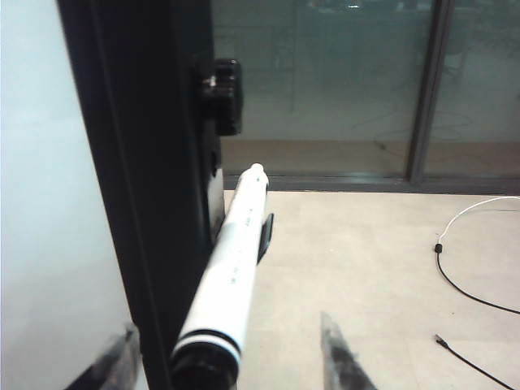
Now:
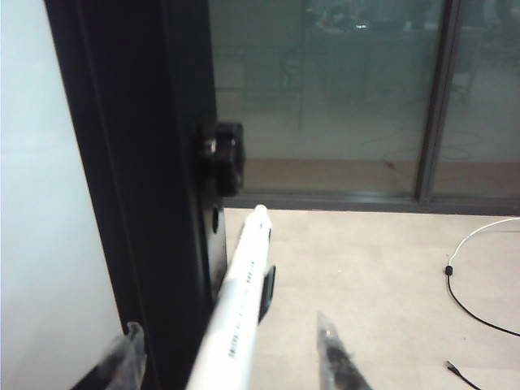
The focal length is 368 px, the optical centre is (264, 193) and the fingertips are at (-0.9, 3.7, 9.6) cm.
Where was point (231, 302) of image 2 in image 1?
[231, 240]
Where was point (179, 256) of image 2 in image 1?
[180, 196]
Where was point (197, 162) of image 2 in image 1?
[197, 100]
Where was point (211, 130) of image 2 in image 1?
[210, 68]
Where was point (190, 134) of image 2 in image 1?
[190, 69]
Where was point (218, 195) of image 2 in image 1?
[218, 135]
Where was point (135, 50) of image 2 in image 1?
out of view
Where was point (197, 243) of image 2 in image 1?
[197, 184]
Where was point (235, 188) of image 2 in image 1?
[234, 127]
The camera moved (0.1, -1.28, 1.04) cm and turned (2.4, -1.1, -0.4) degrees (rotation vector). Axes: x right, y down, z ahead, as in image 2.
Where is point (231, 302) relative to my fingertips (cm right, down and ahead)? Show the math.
Match in image 1: (231, 240)
Lens distortion: small
Without the rotation = (231, 240) rotated by (-2.4, 1.1, 0.4) degrees = (238, 255)
Shift in y = 255 − 302 = -47 px
Pixels from centre = 255 − 193 = 62 px
Depth = (focal length × move down − pixels from centre × move ahead) ÷ shift = (368 × (-1.28) − 62 × 1.04) ÷ (-47) = (-471.04 − 64.48) ÷ (-47) = -535.52 ÷ (-47) = 11.4 cm
Right of the camera = (x − centre x) × depth ÷ focal length = (231 − 264) × 11.4 ÷ 368 = -1.0 cm
Down from the camera = (y − centre y) × depth ÷ focal length = (302 − 193) × 11.4 ÷ 368 = 3.4 cm
Offset = (right, down, depth) − fingertips = (-1.0, 3.4, 11.4) − (-0.9, 3.7, 9.6) = (-0.1, -0.3, 1.8) cm
Would the fingertips close on that exact spot? no
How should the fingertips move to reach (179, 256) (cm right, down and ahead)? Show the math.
Match in image 1: (180, 196)
Lens distortion: small
Without the rotation = (180, 196) rotated by (-2.4, 1.1, 0.4) degrees = (187, 211)
Shift in y = 211 − 256 = -45 px
Pixels from centre = 211 − 193 = 18 px
Depth = (focal length × move down − pixels from centre × move ahead) ÷ shift = (368 × (-1.28) − 18 × 1.04) ÷ (-45) = (-471.04 − 18.72) ÷ (-45) = -489.76 ÷ (-45) = 10.9 cm
Right of the camera = (x − centre x) × depth ÷ focal length = (179 − 264) × 10.9 ÷ 368 = -2.5 cm
Down from the camera = (y − centre y) × depth ÷ focal length = (256 − 193) × 10.9 ÷ 368 = 1.9 cm
Offset = (right, down, depth) − fingertips = (-2.5, 1.9, 10.9) − (-0.9, 3.7, 9.6) = (-1.6, -1.8, 1.3) cm
Would the fingertips close on that exact spot? no
